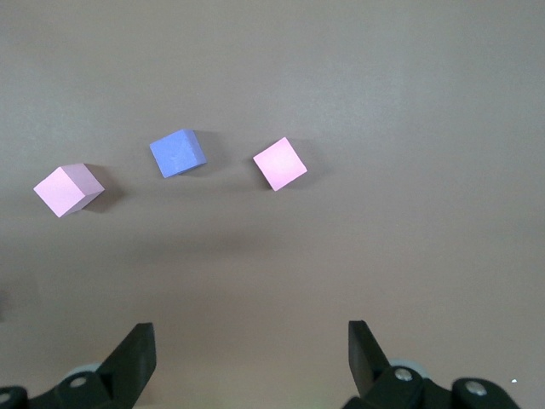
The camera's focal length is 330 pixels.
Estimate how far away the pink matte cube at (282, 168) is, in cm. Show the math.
Real size: about 6.1 cm
Opposite edges: (269, 147), (291, 181)
Size in pixels = sqrt((291 - 269)^2 + (181 - 147)^2) = 40 px
Distance from the camera = focal length * real size / size in pixels = 330 * 6.1 / 40 = 50.3 cm
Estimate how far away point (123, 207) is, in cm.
58.6
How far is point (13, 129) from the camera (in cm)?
56.3
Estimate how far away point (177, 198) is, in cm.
58.0
